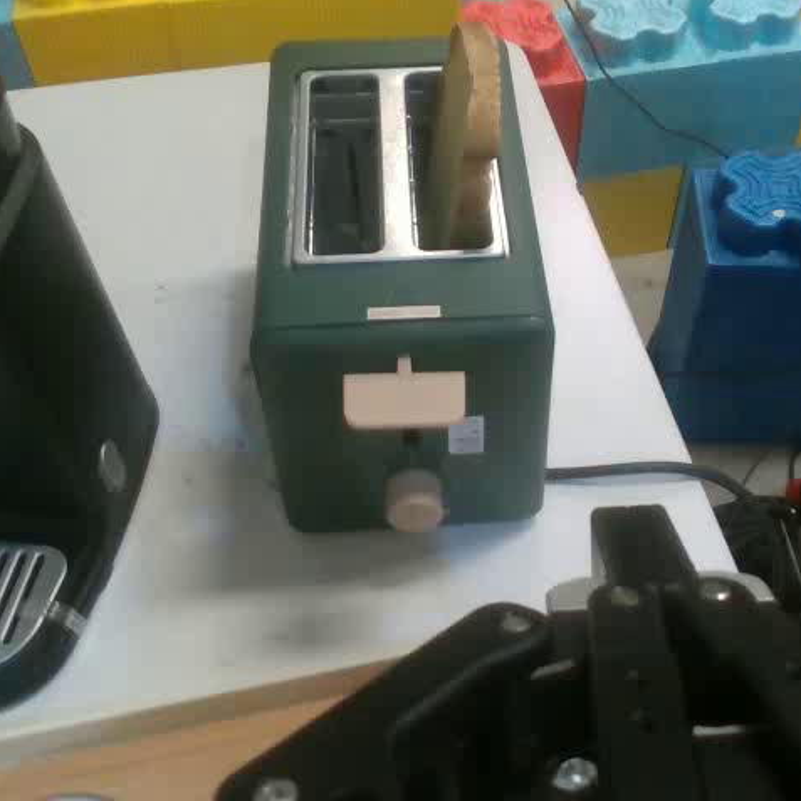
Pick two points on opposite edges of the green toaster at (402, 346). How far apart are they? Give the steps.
Real size ≈ 25.7 cm
Edges: (402, 41), (402, 529)
Size in the image = 529 − 41 = 488 px
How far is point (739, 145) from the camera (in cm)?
134.0
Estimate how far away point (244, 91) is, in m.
0.775
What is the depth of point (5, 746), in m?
0.440
